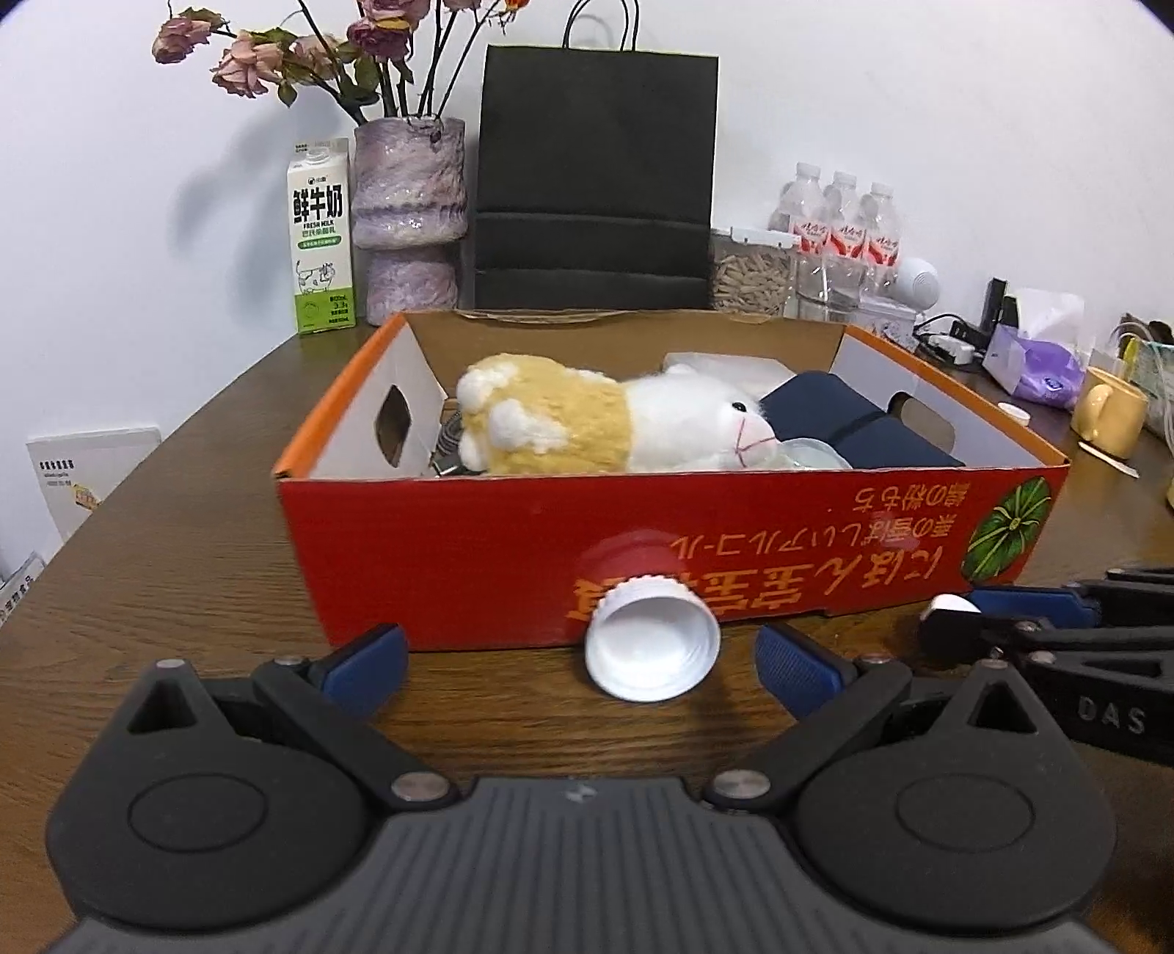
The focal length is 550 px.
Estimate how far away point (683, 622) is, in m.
0.167
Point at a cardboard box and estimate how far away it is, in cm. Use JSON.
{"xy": [470, 561], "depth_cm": 16.0}
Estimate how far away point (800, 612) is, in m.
0.197
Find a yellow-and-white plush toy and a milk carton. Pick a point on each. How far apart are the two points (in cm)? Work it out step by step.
Yellow-and-white plush toy: pixel (532, 415), depth ≈ 18.7 cm
Milk carton: pixel (320, 190), depth ≈ 50.1 cm
Difference in the image plane ≈ 42.1 cm
Depth difference = 50.1 - 18.7 = 31.4 cm
Total distance = √(difference in the image plane² + depth difference²) = √(42.1² + 31.4²) = 52.5 cm
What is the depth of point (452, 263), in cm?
57.9
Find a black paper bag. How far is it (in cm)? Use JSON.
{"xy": [596, 144], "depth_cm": 49.8}
